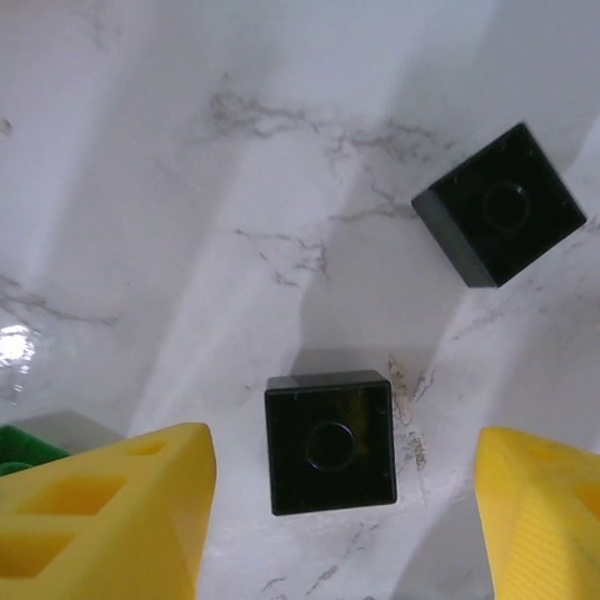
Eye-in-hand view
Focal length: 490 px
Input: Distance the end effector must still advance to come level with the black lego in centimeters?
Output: 2.1 centimetres
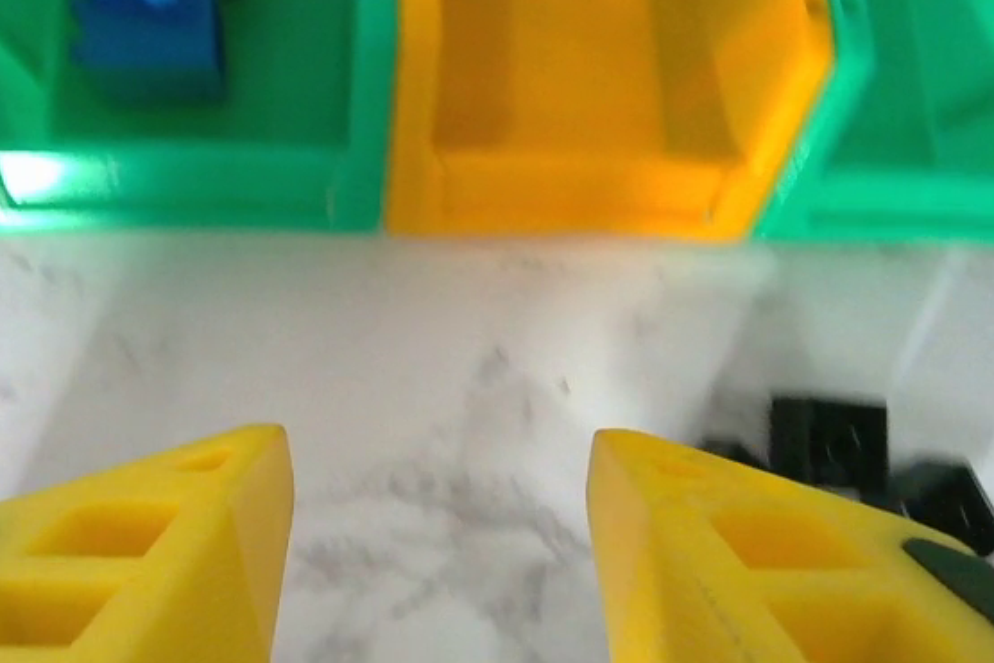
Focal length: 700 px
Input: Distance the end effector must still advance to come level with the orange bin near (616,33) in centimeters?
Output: 20.9 centimetres
